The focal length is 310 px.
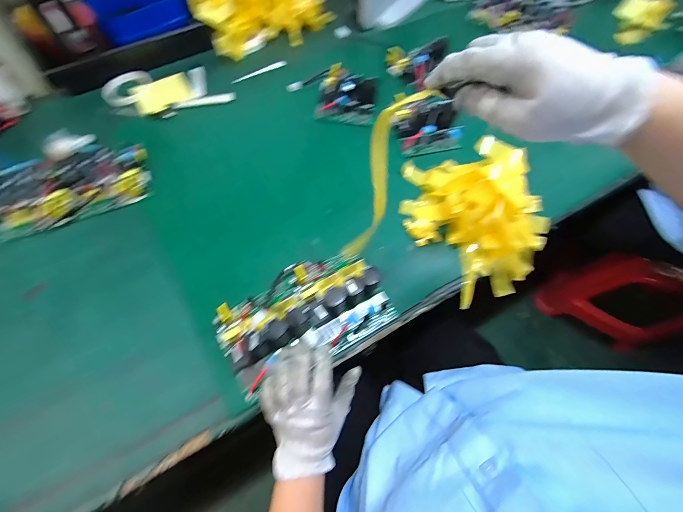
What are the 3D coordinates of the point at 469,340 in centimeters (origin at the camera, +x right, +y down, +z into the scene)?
(26.7, 17.6, 63.7)

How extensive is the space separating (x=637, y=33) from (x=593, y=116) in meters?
0.970

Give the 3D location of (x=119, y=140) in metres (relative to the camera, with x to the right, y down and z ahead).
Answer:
(-0.455, -0.237, 0.626)

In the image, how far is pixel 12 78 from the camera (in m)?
0.641

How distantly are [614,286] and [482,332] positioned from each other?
48.6cm

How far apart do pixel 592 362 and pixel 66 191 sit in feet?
5.449

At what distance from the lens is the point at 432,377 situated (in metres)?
0.488

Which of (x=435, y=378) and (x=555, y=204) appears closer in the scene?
(x=435, y=378)

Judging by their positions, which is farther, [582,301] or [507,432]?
[582,301]

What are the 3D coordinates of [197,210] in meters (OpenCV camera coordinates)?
(-0.338, -0.106, 0.718)

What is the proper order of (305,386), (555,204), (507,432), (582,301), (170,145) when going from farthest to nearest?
(582,301)
(170,145)
(555,204)
(305,386)
(507,432)

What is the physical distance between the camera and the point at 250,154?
73.2 centimetres

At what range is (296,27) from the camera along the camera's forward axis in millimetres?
762

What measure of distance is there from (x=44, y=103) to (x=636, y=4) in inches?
61.12

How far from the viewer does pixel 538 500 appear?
0.614 ft

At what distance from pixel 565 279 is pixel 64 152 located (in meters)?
1.447

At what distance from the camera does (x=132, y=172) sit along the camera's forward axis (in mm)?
553

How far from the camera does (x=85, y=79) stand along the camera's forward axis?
69.5 centimetres

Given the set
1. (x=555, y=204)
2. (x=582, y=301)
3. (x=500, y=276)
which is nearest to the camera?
(x=500, y=276)

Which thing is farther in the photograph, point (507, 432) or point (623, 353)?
point (623, 353)

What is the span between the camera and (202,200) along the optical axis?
72.1 centimetres

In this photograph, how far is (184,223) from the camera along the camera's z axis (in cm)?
70.2

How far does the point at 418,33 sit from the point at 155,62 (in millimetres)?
682
